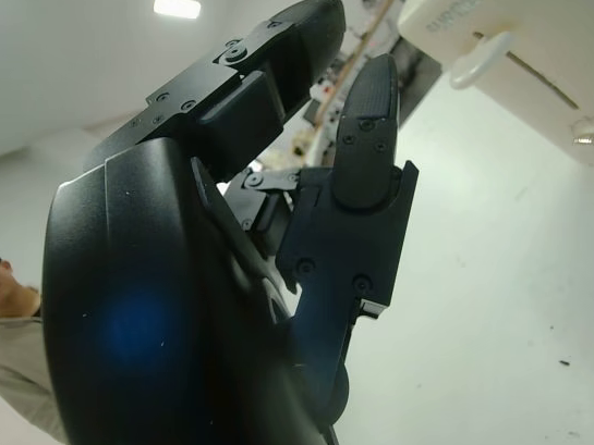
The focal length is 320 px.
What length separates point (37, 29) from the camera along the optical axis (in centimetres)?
232.6

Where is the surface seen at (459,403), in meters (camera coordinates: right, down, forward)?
(0.109, 0.122, 0.218)

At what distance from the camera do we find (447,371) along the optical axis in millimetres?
240

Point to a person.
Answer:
(1, 320)

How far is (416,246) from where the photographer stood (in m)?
0.378

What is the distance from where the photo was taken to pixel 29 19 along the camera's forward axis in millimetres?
2241

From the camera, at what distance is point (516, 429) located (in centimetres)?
17.6

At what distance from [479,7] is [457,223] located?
22.8 cm

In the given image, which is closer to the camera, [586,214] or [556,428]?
[556,428]

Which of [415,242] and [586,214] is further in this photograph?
[415,242]

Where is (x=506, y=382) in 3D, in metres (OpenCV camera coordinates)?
(0.127, 0.097, 0.196)

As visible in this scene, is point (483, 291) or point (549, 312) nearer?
point (549, 312)

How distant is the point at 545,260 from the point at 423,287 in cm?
12.2

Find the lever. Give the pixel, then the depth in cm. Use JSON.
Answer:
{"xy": [477, 58], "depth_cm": 14.7}

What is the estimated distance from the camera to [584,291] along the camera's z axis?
182 mm

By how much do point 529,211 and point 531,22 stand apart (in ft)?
0.536

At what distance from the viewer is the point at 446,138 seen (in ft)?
1.474

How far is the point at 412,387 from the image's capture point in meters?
0.265

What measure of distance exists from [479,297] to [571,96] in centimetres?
15.3
